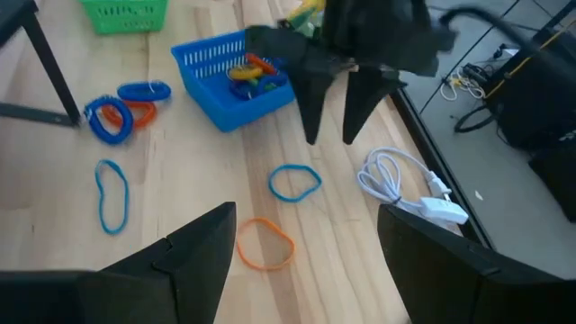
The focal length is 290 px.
The approach-axis offset between the TCP and the green box at <119, 16> is 13.1in.
Before approaching the green box at <119, 16>, the arm must first move 9.2in left and 4.1in up.
